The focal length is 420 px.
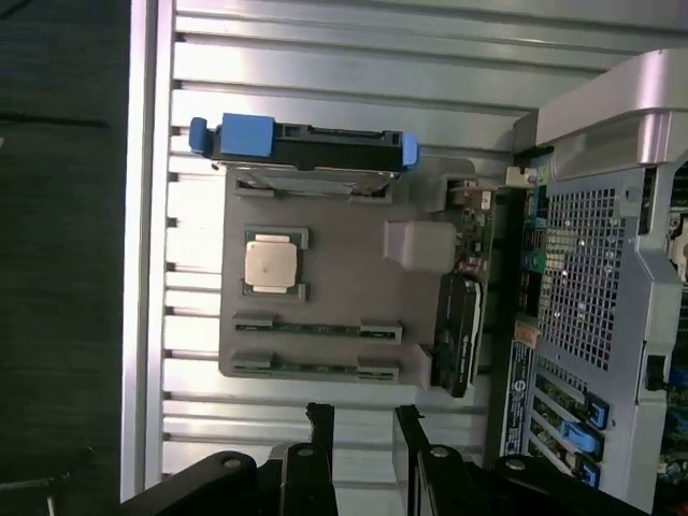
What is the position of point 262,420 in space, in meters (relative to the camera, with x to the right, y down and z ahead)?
(-0.075, 0.147, 0.393)

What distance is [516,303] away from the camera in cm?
37.3

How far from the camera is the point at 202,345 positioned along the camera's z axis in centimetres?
38.4

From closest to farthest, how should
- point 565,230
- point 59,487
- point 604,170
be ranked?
point 604,170, point 565,230, point 59,487

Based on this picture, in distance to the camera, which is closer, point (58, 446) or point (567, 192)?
point (567, 192)

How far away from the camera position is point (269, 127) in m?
0.215

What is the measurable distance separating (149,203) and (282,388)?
0.205 metres

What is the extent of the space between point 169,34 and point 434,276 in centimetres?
31.1

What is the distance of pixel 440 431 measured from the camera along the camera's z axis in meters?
0.400

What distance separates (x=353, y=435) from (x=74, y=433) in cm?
120.4

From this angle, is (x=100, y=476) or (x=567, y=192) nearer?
(x=567, y=192)

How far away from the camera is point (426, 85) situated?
0.374 metres

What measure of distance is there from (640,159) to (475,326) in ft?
0.480

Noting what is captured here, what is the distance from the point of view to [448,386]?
0.326 metres

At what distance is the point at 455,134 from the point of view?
0.378 m

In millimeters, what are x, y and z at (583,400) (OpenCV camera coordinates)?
(156, 89, 272)

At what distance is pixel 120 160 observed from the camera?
1.174 metres

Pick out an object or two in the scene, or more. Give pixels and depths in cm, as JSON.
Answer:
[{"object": "ram", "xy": [317, 326], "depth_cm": 37.4}, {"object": "open computer case", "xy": [602, 269], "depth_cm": 26.1}, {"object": "grey tray", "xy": [345, 273], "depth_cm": 37.4}, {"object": "upright hard drive", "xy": [305, 161], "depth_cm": 22.1}]
